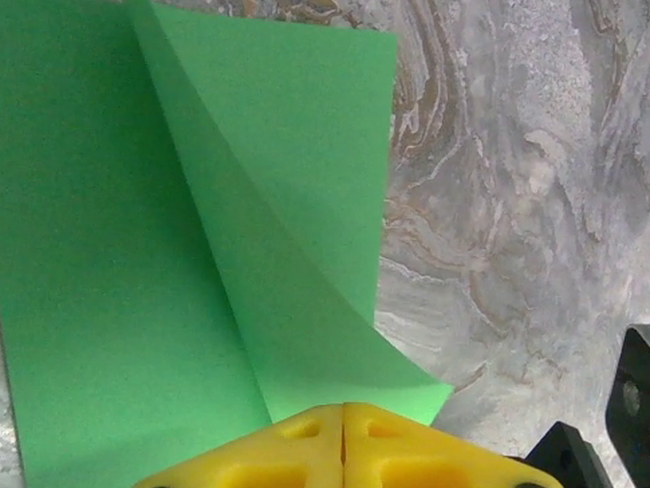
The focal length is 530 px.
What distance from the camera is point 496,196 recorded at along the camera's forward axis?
0.675ft

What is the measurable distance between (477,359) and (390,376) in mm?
133

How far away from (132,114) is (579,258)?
253 mm

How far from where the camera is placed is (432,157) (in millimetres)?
172

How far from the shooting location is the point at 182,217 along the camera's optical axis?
0.109 metres

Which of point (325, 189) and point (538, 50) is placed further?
point (538, 50)

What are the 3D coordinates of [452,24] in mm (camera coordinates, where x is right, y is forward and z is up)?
(40, 165, 70)

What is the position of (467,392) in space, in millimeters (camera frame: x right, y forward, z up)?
(60, 223, -63)

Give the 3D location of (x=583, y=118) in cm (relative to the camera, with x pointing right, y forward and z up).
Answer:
(12.3, 24.7, 6.0)

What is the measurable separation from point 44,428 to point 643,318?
0.422 metres

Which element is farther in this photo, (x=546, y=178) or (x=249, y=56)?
(x=546, y=178)

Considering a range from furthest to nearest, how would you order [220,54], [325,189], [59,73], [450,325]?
[450,325] → [325,189] → [220,54] → [59,73]

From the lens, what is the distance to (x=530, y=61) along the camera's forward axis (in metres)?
0.202

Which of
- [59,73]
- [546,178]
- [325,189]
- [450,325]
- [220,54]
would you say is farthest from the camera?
[546,178]

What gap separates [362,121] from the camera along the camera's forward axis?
0.474ft

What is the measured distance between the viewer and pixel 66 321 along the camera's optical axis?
100 millimetres

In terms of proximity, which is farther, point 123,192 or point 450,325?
point 450,325

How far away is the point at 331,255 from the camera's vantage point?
0.148m

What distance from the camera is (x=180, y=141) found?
96 millimetres

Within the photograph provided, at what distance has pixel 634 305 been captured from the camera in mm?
371

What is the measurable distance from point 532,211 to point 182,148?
178 millimetres

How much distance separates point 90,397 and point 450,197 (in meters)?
0.129

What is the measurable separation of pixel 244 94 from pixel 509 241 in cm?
14.5
